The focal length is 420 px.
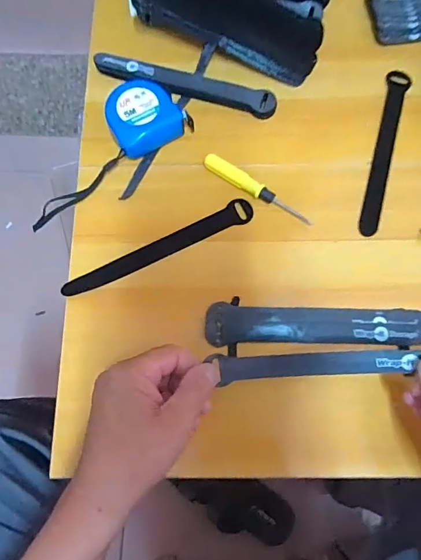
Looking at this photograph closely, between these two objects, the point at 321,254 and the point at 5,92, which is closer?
the point at 321,254

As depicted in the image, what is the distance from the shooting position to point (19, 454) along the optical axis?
0.398 meters

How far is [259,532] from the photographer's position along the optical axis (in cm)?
76.0

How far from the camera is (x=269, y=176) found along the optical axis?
16.61 inches

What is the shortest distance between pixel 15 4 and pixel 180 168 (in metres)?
1.185

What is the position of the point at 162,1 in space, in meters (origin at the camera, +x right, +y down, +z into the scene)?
(-0.050, -0.287, 0.437)

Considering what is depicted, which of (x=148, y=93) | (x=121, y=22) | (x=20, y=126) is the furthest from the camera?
(x=20, y=126)

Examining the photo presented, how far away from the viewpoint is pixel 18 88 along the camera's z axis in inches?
41.78

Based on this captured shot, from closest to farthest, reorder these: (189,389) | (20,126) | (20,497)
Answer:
(189,389) → (20,497) → (20,126)

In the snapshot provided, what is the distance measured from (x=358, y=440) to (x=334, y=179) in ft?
0.819

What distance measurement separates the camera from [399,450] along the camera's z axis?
0.364 meters

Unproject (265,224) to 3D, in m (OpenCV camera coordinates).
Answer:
(0.054, -0.055, 0.421)

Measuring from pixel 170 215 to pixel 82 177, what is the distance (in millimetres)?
101

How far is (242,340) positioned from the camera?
1.288 feet

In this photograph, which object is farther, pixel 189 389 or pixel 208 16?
pixel 208 16

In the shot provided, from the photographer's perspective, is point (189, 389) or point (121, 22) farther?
point (121, 22)

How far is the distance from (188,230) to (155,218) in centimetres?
3.5

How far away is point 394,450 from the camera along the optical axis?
1.200ft

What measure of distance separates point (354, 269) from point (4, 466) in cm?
37.1

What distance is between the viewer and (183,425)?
11.95 inches

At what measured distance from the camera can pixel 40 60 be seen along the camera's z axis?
1.085 metres

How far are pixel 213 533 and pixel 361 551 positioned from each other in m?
0.258

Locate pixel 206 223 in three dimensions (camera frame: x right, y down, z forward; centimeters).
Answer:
(-0.4, -5.7, 42.5)
